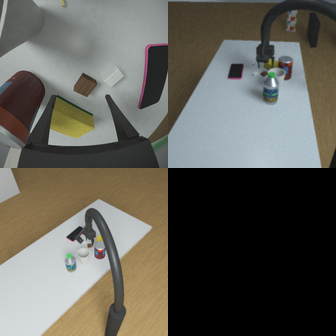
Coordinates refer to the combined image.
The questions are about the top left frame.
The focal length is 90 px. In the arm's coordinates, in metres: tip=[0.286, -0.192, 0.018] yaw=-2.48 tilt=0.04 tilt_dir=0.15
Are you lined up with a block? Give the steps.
Block: pixel (85, 85)
Spot straight below the gripper: (80, 85)
Gap right in the image: about 0.007 m
Gap up in the image: about 0.001 m
Image right, in the arm's axes = (cos(yaw), sin(yaw)) = (cos(-2.48), sin(-2.48)) = (-0.789, -0.614)
Image up, in the arm's axes = (-sin(yaw), cos(yaw)) = (0.614, -0.789)
Move = gap right * image right + gap up * image up = 0.007 * (-0.789, -0.614) + 0.001 * (0.614, -0.789) = (-0.005, -0.005) m
New position = tip + move = (0.286, -0.192) + (-0.005, -0.005) = (0.281, -0.197) m
Distance to move = sqrt((-0.005)^2 + (-0.005)^2) = 0.007 m
Lined up (within 0.02 m)? 0.007 < 0.02, so yes
